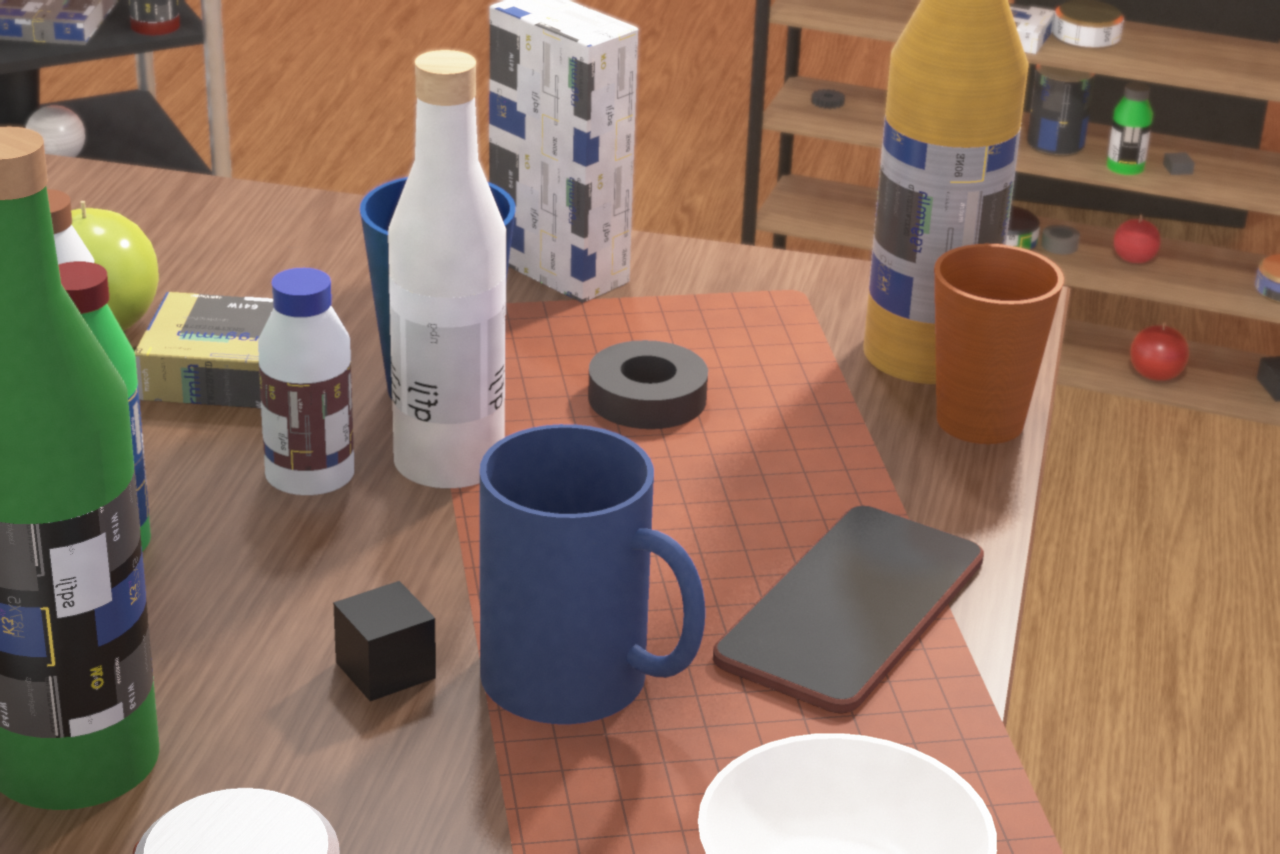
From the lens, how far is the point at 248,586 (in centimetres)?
119.4

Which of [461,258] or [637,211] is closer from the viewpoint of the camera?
[461,258]

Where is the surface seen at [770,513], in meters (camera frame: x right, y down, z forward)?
(0.069, 0.046, 1.266)

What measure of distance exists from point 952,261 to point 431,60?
1.062ft

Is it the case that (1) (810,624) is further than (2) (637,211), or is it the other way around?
(2) (637,211)

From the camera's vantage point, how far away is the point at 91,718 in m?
1.026

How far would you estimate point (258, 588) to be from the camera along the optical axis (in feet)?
3.914

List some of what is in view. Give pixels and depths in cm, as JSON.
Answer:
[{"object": "cup", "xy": [991, 337], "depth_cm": 129.0}, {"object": "mug", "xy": [573, 575], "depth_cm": 106.5}]

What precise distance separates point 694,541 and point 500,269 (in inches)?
6.79

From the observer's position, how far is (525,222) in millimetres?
1467

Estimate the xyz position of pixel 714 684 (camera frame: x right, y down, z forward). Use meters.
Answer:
(0.035, 0.122, 1.138)

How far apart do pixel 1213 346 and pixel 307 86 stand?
5.061 ft

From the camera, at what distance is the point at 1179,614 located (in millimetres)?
2723

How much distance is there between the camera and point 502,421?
1.282 m

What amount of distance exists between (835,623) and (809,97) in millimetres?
2100

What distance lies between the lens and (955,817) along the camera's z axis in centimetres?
103.0

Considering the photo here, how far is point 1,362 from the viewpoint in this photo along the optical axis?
3.101ft

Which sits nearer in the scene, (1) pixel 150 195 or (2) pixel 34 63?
(1) pixel 150 195
